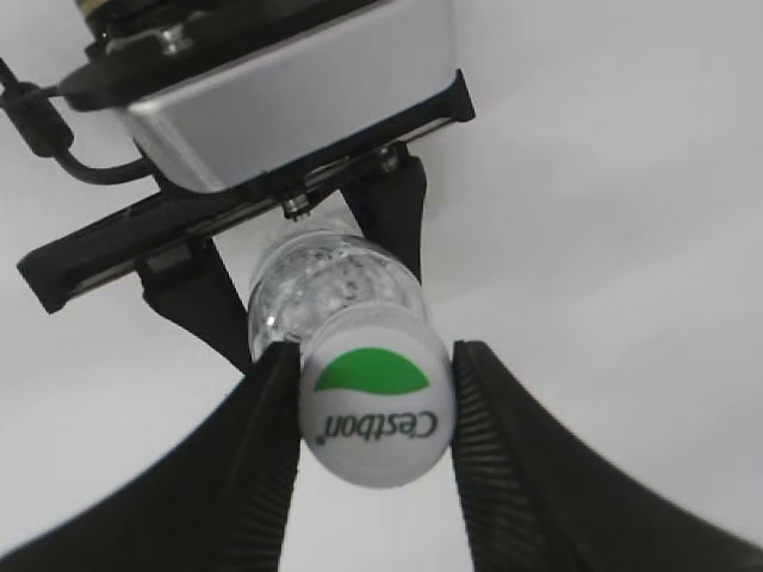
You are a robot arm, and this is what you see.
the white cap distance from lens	10 centimeters
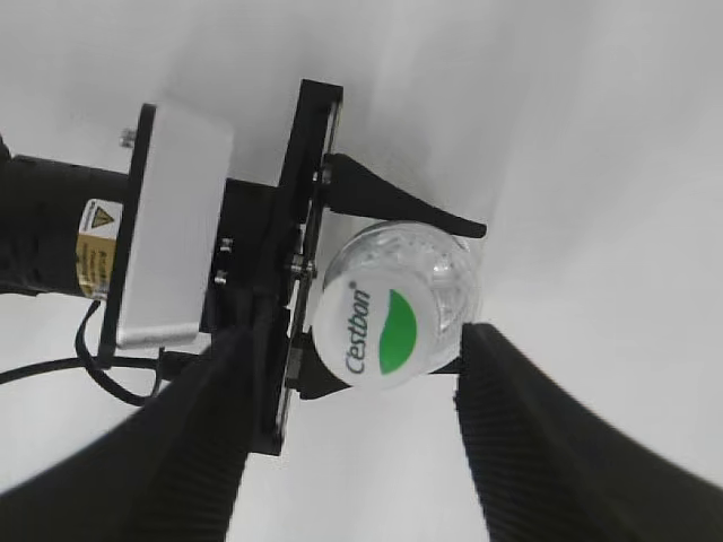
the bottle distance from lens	13 centimeters
